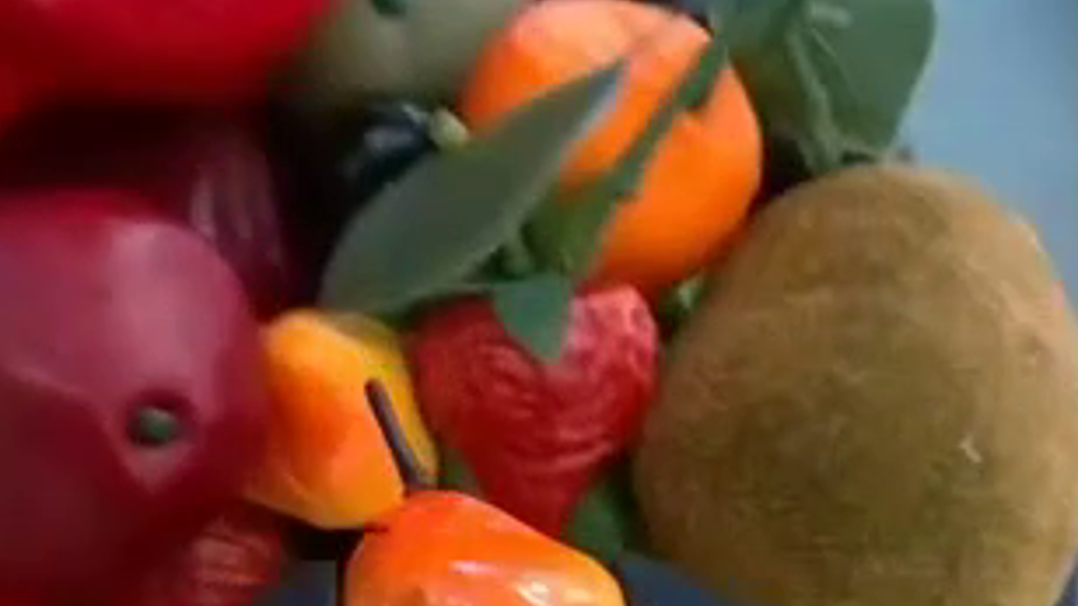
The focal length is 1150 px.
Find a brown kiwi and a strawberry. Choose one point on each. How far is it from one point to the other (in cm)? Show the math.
Brown kiwi: pixel (866, 418), depth ≈ 13.4 cm
Strawberry: pixel (540, 408), depth ≈ 13.9 cm
Difference in the image plane ≈ 3.8 cm
Depth difference = 13.9 − 13.4 = 0.5 cm
Distance = √(difference in the image plane² + depth difference²) = √(3.8² + 0.5²) = 3.8 cm
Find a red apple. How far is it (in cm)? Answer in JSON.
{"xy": [61, 380], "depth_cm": 11.8}
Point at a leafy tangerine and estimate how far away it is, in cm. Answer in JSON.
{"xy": [621, 138], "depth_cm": 14.3}
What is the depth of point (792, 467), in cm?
13.5
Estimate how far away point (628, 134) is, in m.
0.14
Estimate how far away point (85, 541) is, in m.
0.12
